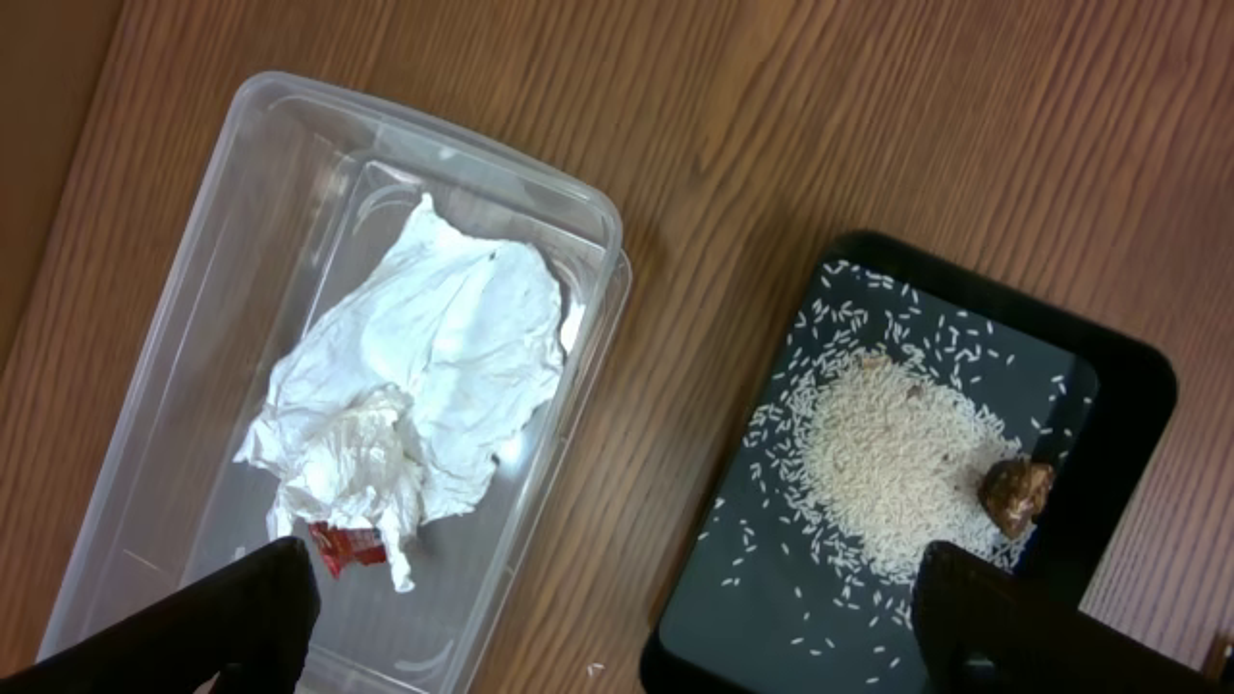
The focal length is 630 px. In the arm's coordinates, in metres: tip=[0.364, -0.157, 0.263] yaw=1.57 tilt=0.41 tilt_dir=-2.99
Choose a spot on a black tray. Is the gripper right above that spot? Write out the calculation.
Black tray: pixel (722, 648)
Where the gripper would land: (645, 393)
Error right in the image ≈ 0.045 m
Error up in the image ≈ -0.148 m
Image right, in the arm's axes = (cos(yaw), sin(yaw)) = (cos(1.57), sin(1.57)) = (0.001, 1.000)
Image up, in the arm's axes = (-sin(yaw), cos(yaw)) = (-1.000, 0.001)
Move = error right × image right + error up × image up = 0.045 × (0.001, 1.000) + (-0.148) × (-1.000, 0.001) = (0.148, 0.045) m
Goal = tip + move = (0.364, -0.157) + (0.148, 0.045) = (0.512, -0.112) m
Length of the move = √(0.148² + 0.045²) = 0.155 m
Lined up (within 0.02 m)? 0.155 ≥ 0.02, so no
